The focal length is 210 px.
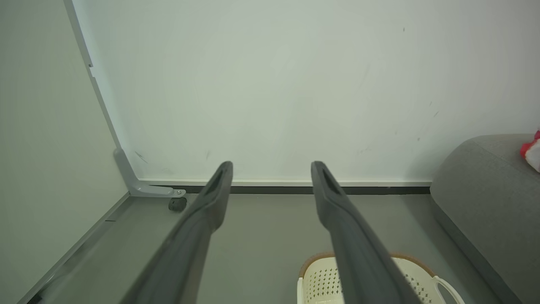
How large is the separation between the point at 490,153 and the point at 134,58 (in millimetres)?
1011

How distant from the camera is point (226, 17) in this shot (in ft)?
1.761

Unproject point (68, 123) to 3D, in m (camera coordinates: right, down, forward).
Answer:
(-0.524, -0.099, 0.503)

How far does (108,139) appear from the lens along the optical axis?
626 mm

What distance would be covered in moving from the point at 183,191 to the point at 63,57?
49.8 cm

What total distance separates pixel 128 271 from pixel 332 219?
27.22 inches

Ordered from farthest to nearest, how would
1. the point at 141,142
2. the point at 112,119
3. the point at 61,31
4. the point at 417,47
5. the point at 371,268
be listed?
1. the point at 141,142
2. the point at 112,119
3. the point at 417,47
4. the point at 61,31
5. the point at 371,268

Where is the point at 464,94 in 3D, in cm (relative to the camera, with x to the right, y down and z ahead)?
(61.6, -21.5, 62.7)

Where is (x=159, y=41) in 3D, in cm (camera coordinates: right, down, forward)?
(-31.5, -34.1, 56.4)

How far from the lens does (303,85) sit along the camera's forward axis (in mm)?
625

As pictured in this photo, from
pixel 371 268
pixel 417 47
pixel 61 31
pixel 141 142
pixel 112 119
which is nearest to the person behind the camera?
pixel 371 268

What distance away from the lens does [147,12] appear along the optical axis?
1.735ft

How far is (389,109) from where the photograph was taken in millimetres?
657

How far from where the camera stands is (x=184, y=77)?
2.013ft

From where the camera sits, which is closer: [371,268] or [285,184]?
[371,268]

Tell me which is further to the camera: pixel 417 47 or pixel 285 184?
pixel 285 184

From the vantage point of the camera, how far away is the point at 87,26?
52.6cm

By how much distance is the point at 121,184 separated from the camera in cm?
68.8

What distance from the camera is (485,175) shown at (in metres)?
0.497

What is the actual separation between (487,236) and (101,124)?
1091 millimetres

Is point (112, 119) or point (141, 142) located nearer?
point (112, 119)

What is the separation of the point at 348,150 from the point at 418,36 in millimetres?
380

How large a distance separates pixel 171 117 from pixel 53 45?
322 mm
